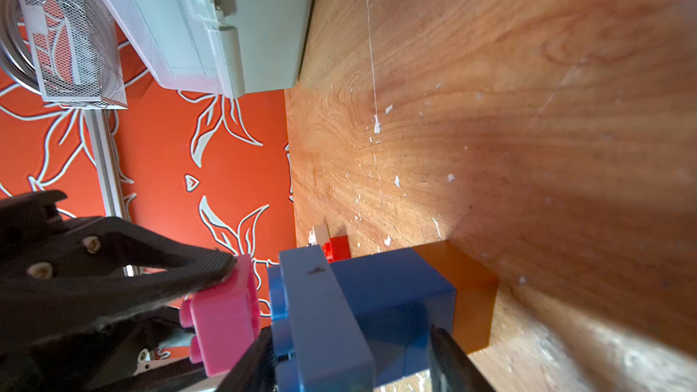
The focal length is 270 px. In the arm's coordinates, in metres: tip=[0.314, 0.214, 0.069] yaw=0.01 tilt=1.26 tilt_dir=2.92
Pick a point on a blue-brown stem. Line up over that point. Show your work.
Blue-brown stem: pixel (391, 302)
Going straight down, the gripper lands at: (481, 311)
Error right in the picture ≈ 0.004 m
Error up in the picture ≈ 0.017 m
Picture right, in the arm's axes = (cos(yaw), sin(yaw)) = (cos(0.01), sin(0.01)) = (1.000, 0.010)
Picture up, in the arm's axes = (-sin(yaw), cos(yaw)) = (-0.010, 1.000)
Move = error right × picture right + error up × picture up = 0.004 × (1.000, 0.010) + 0.017 × (-0.010, 1.000) = (0.004, 0.017) m
Goal = tip + move = (0.314, 0.214) + (0.004, 0.017) = (0.318, 0.231) m
Length of the move = √(0.004² + 0.017²) = 0.017 m
Lined up before the move (within 0.02 m)? 0.017 < 0.02, so yes
